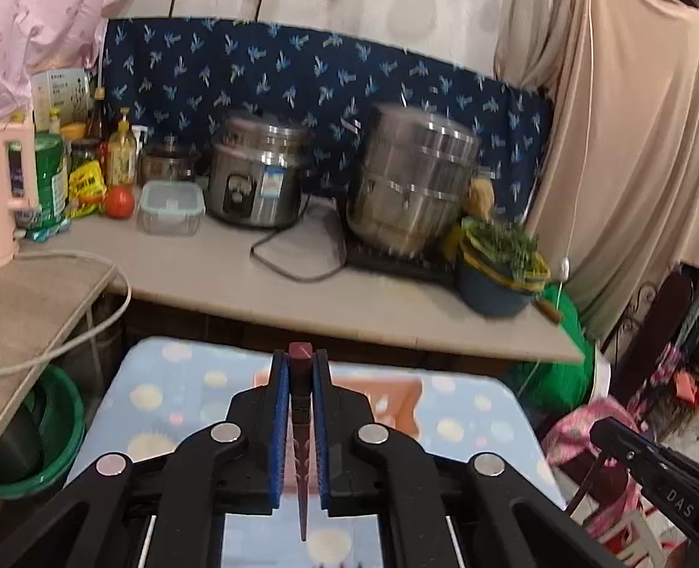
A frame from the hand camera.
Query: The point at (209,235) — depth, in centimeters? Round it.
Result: 80 centimeters
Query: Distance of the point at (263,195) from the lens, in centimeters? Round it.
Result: 82 centimeters
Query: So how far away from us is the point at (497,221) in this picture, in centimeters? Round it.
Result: 107 centimeters
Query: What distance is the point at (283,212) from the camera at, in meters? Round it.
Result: 0.89 meters
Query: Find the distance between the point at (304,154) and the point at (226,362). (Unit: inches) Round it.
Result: 21 inches
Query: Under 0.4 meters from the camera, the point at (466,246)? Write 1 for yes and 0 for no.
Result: 0
